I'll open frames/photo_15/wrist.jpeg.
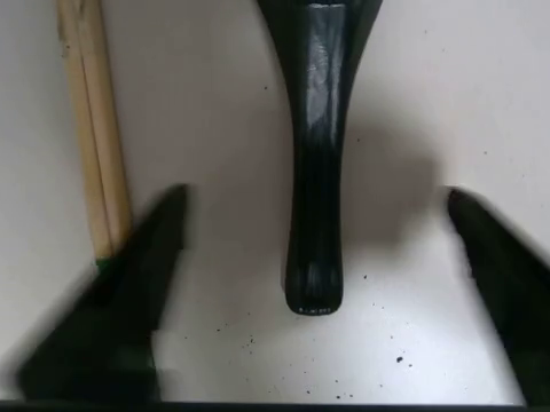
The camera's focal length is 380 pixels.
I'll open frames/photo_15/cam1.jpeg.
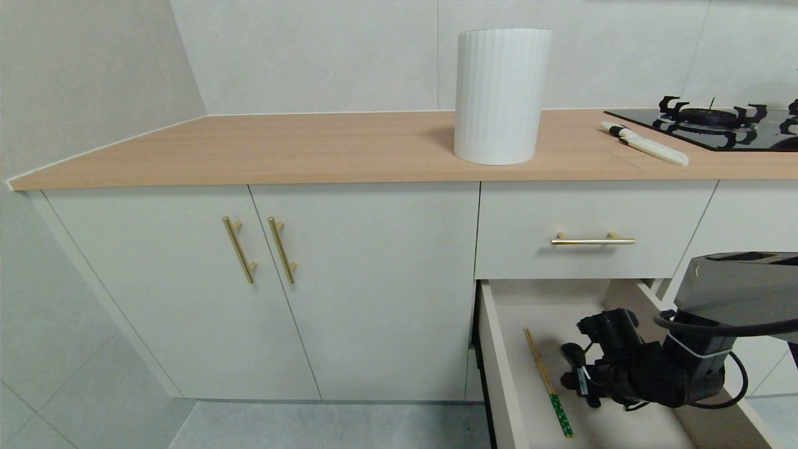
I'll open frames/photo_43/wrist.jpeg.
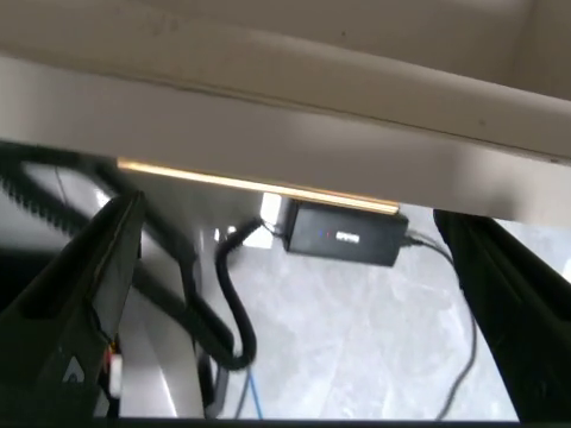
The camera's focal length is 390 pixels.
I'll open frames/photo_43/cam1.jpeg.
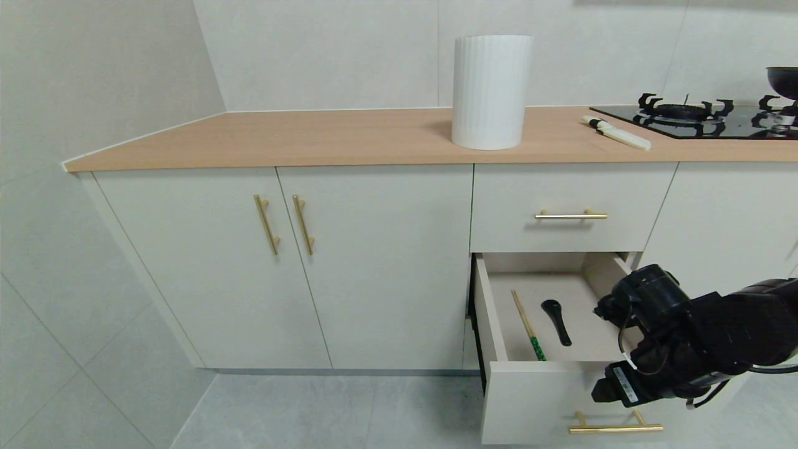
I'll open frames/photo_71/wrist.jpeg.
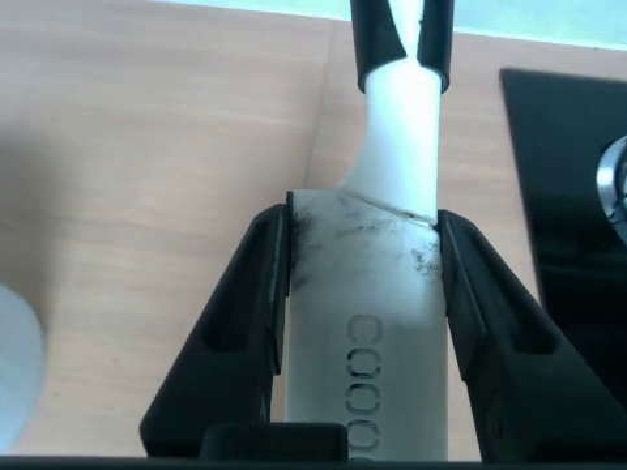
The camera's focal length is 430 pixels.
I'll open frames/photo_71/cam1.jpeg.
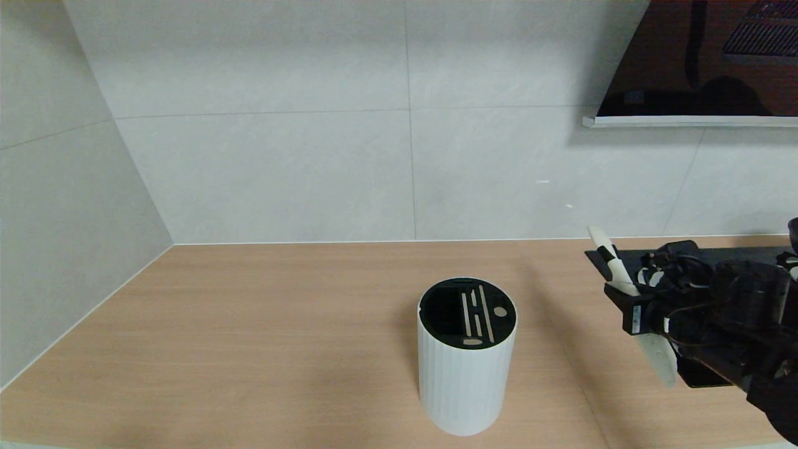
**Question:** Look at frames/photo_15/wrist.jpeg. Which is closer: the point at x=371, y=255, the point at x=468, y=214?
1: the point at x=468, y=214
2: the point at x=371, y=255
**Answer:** 1

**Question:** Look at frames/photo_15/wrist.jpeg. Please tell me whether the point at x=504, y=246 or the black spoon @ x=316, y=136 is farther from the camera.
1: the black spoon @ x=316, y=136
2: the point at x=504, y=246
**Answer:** 1

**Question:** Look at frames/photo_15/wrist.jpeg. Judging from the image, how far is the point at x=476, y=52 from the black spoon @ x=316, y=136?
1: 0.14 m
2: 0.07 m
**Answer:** 2

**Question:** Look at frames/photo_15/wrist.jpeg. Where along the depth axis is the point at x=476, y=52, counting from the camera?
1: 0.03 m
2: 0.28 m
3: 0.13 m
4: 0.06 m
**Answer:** 3

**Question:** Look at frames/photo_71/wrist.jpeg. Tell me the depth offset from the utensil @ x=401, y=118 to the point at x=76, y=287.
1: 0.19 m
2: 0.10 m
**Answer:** 1

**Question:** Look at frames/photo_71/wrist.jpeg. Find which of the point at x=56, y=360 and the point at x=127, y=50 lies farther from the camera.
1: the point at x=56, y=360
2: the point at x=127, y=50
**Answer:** 2

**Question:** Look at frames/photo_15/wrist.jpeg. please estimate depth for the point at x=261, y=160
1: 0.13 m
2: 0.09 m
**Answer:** 1

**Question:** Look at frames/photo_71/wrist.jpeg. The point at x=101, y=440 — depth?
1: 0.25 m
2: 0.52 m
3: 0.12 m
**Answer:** 1

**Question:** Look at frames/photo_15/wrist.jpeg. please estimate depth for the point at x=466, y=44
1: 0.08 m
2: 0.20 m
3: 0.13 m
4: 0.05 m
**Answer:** 3

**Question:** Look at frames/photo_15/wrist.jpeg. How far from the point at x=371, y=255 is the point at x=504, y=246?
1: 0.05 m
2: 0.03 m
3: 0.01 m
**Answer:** 1

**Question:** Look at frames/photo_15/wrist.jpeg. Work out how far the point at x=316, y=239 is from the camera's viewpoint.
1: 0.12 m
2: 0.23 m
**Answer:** 1

